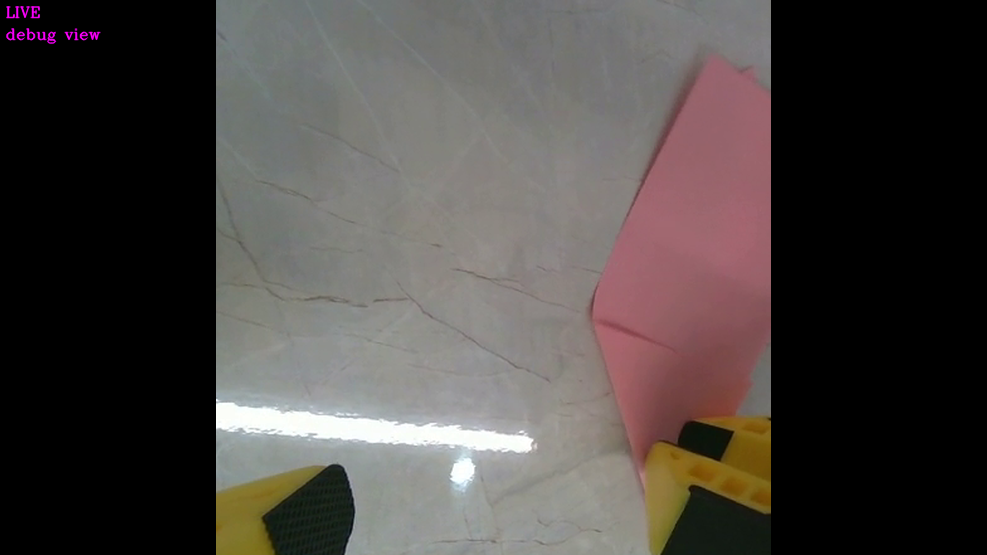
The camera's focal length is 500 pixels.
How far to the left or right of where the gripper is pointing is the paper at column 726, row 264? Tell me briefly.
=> About 6.6 centimetres right, I think.
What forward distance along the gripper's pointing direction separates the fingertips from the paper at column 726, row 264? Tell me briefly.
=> Roughly 12.4 centimetres.
